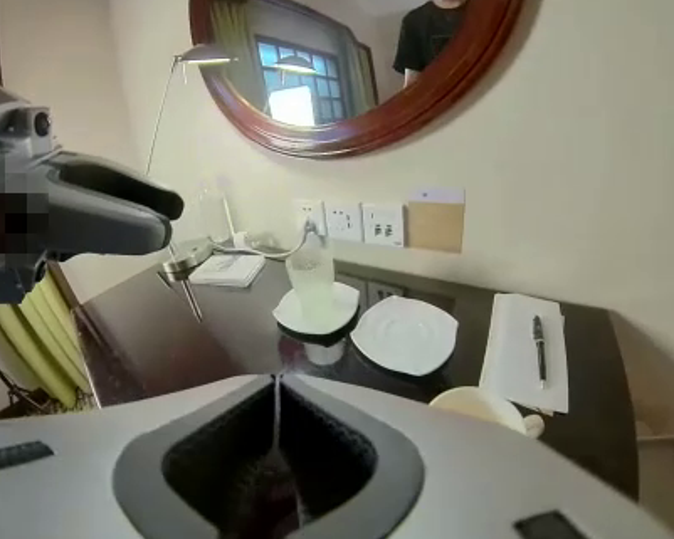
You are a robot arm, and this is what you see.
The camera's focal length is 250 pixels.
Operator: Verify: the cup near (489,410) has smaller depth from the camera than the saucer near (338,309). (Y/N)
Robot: Y.
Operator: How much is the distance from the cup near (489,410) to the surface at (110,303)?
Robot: Just about 31.4 inches.
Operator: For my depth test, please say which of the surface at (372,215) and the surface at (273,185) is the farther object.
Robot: The more distant is the surface at (273,185).
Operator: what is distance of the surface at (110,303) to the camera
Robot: Estimated at 20.1 inches.
